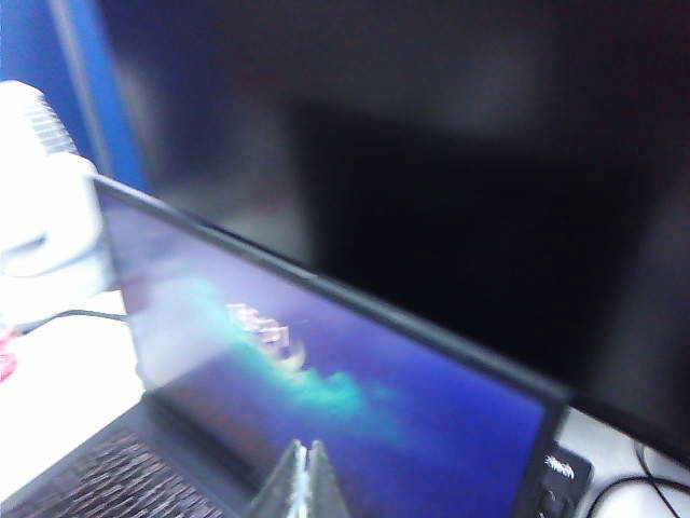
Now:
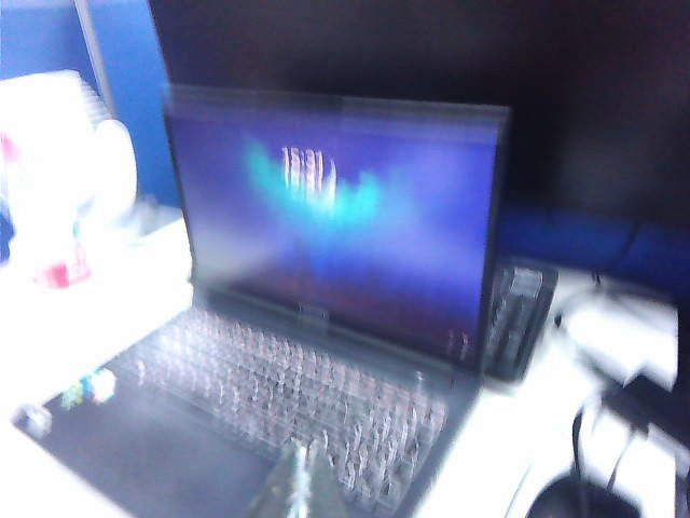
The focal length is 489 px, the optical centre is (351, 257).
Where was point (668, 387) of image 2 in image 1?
out of view
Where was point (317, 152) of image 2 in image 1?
[283, 326]
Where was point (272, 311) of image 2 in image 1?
[224, 463]
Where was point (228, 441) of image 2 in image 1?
out of view
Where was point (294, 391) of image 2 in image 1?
out of view
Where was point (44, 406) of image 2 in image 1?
out of view
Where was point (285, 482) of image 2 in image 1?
on the gripper
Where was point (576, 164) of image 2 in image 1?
[649, 378]
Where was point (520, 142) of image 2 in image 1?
[571, 329]
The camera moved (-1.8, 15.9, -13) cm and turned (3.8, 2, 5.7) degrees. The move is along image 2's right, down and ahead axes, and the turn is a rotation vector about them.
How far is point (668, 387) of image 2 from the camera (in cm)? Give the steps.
Match in image 1: out of view, so can't triangulate
Estimated depth ≈ 40.9 cm
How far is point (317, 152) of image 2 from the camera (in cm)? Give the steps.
Match in image 1: (283, 326)
Lens distortion: small
Without the rotation = (283, 326) rotated by (-3.8, -2, -5.7) degrees = (274, 367)
Disparity in y = 367 - 152 = 215 px
Pixels from centre = 367 - 257 = 110 px
Depth = (focal length * move down - pixels from centre * move ahead) / disparity = (489 * 15.9 - 110 * (-13)) / 215 = (7775.1 - (-1430)) / 215 = 9205.1 / 215 = 42.8 cm
